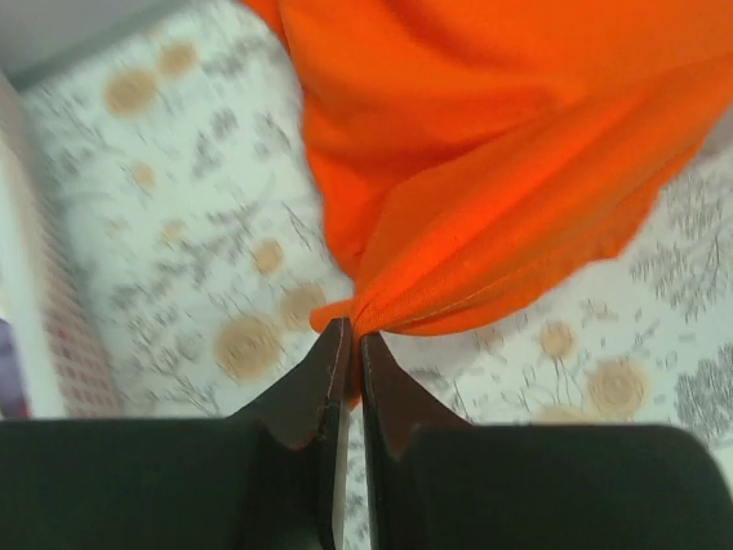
Prompt: How far does the camera sit from the point at (79, 309), in inches?
Response: 11.2 inches

Prompt: Looking at this photo, what's the depth of the point at (341, 276), in inches?
Response: 11.8 inches

Prompt: How far is the point at (341, 276) located from the point at (29, 107), in inches?
Response: 10.4 inches

Prompt: Can you tell me which is farther away, the point at (485, 378) or the point at (29, 107)?
Response: the point at (29, 107)

Prompt: in the picture how much farther away the point at (571, 316) is than the point at (54, 341)
In inches, please.
Response: 2.7 inches

Prompt: Where along the depth axis is the point at (223, 345), counting from the camera, in inches?
Response: 11.7 inches

